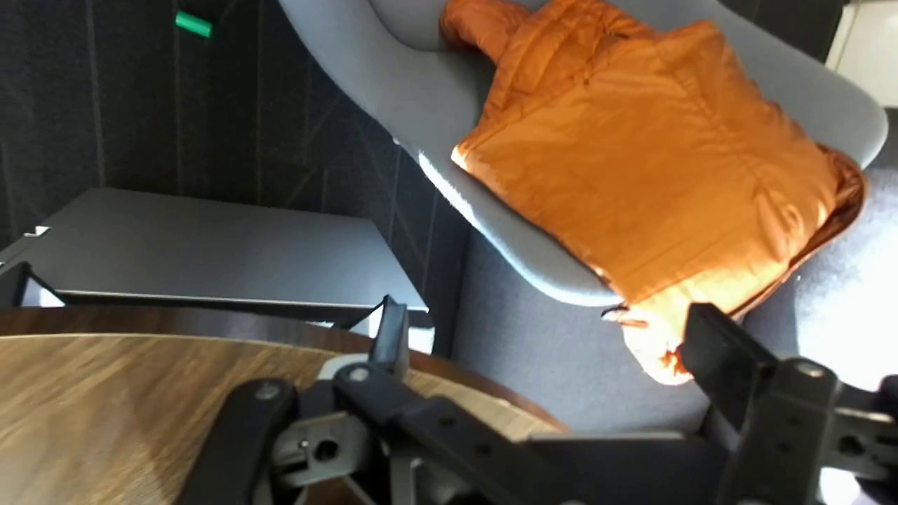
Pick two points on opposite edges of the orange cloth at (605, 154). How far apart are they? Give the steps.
Real span ≈ 28.6 cm
Endpoints: (533, 223), (724, 41)
Span in pixels = √((724 - 533)² + (223 - 41)²) = 264 px
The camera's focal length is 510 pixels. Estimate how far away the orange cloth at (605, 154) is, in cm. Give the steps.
Distance = focal length × real span / span in pixels = 510 × 28.6 / 264 = 55.2 cm
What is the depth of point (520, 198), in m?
0.59
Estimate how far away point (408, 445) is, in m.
0.09
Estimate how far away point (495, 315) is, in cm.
125.3
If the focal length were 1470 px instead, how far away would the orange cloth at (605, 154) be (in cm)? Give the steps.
Distance = focal length × real span / span in pixels = 1470 × 28.6 / 264 = 159.2 cm
